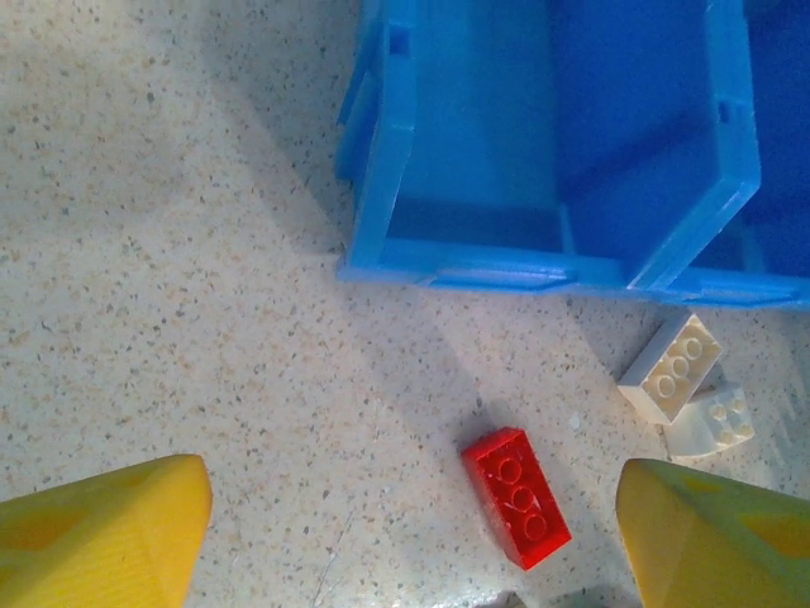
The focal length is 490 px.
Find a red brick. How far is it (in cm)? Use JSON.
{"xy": [515, 497], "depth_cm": 25.4}
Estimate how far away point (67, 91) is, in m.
0.23
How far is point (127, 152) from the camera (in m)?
0.24
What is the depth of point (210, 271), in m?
0.24
